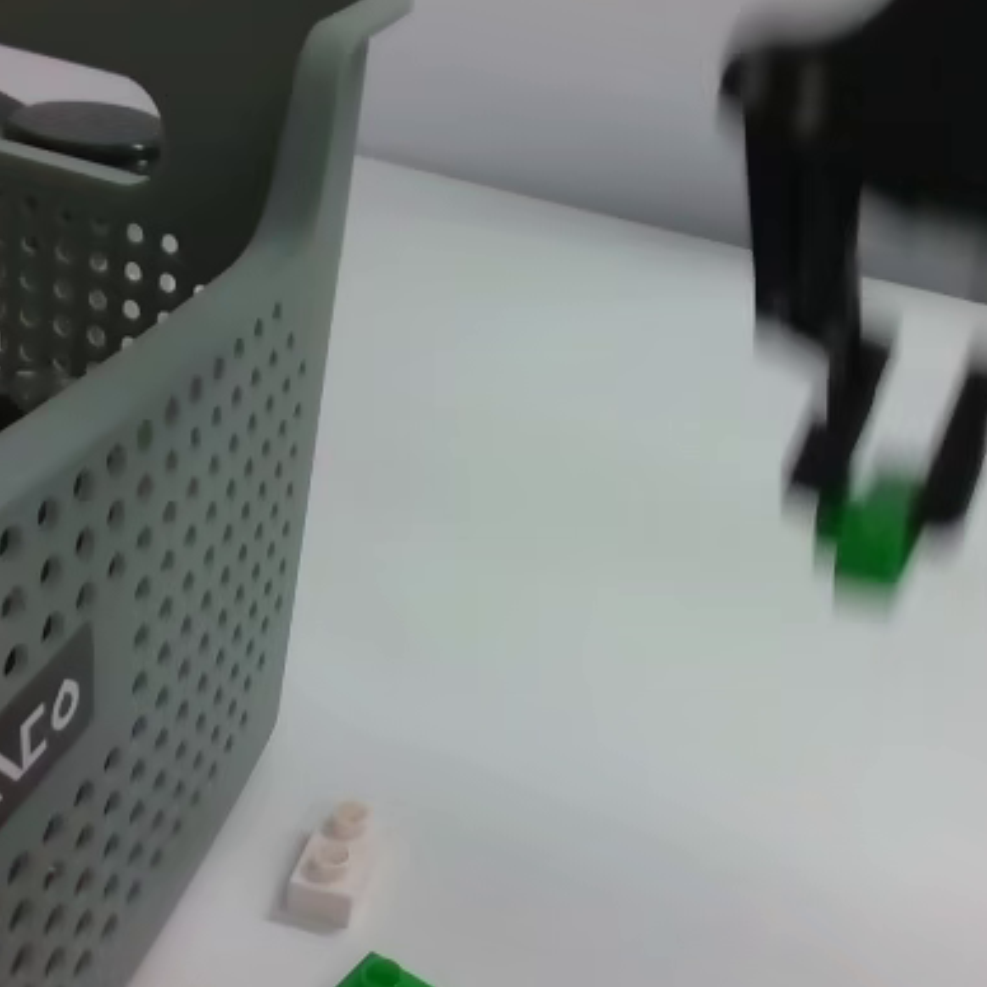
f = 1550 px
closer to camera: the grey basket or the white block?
The grey basket.
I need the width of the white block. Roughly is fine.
16 mm.
